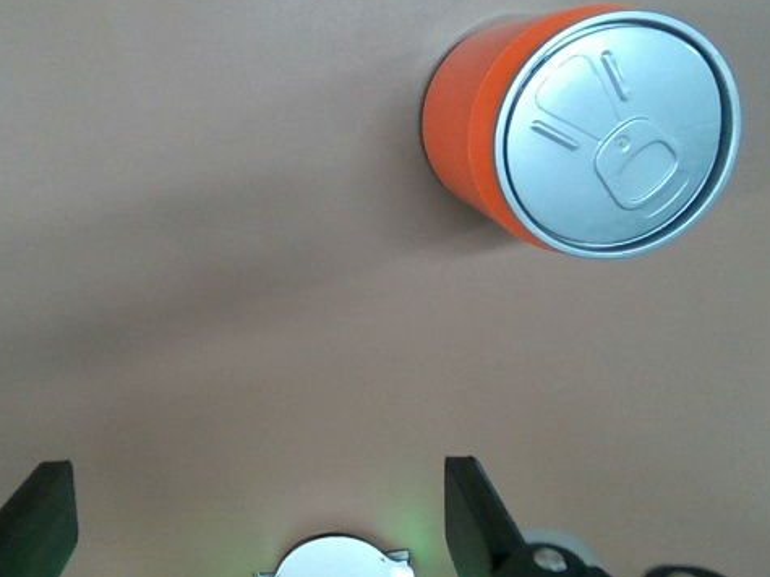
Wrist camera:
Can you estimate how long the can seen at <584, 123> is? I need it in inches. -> 9.6 inches.
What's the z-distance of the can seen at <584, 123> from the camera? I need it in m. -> 0.412 metres.
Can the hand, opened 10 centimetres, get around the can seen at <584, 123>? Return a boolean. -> False
